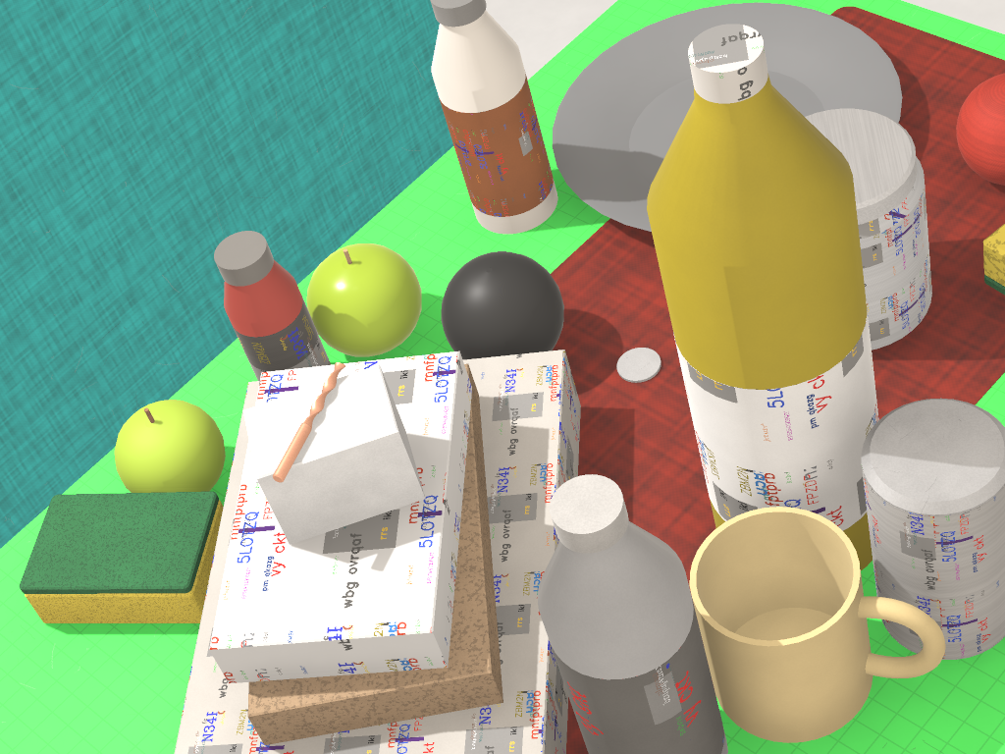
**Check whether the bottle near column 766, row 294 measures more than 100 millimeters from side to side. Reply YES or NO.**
NO

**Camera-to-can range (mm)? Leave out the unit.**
809

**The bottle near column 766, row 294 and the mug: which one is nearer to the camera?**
bottle

